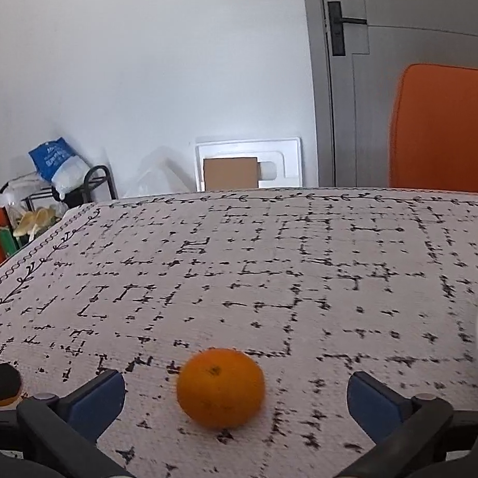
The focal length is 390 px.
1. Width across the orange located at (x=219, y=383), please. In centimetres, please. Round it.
The orange located at (x=219, y=383): about 4 cm.
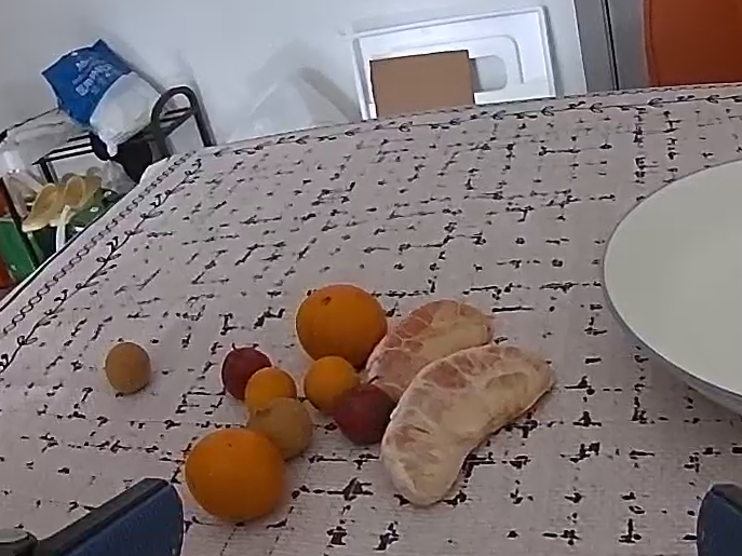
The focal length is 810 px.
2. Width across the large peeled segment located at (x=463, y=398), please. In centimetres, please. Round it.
The large peeled segment located at (x=463, y=398): about 4 cm.
